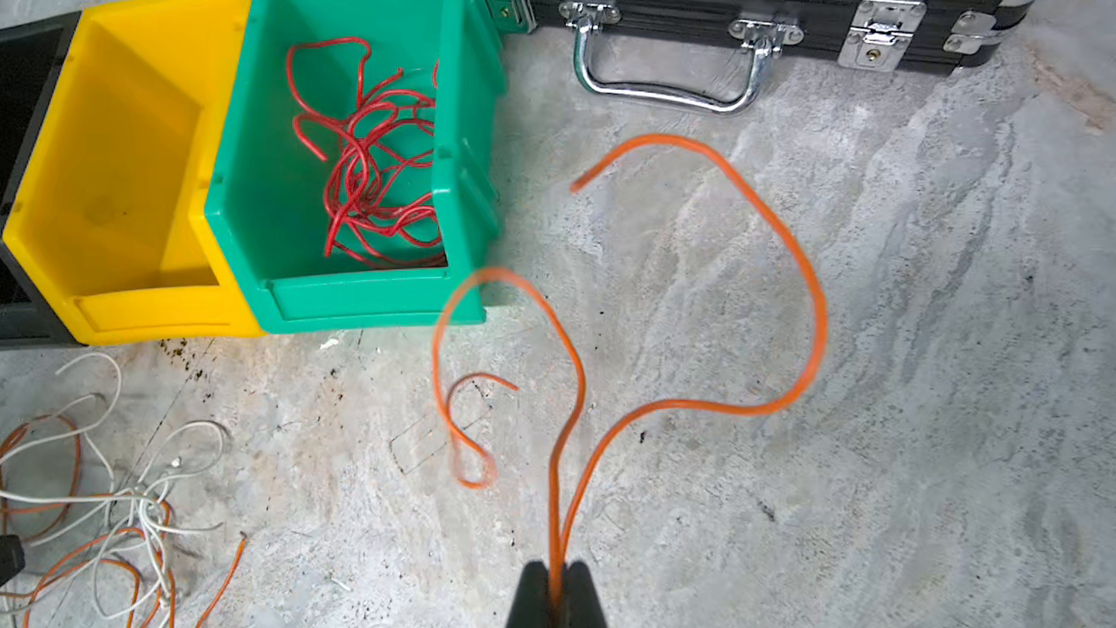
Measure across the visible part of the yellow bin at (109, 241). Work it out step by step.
Actual span ≈ 18.3 cm
Opposite edges: (127, 2), (132, 341)
Span in pixels = √((132 − 127)² + (341 − 2)²) = 339 px
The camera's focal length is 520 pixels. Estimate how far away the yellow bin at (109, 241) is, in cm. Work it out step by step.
Depth = focal length × actual span / span in pixels = 520 × 18.3 / 339 = 28.1 cm
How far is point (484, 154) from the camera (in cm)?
28.5
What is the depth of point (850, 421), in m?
0.230
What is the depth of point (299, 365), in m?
0.297
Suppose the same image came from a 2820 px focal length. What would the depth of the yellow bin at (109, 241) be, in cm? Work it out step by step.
Depth = focal length × actual span / span in pixels = 2820 × 18.3 / 339 = 152.2 cm
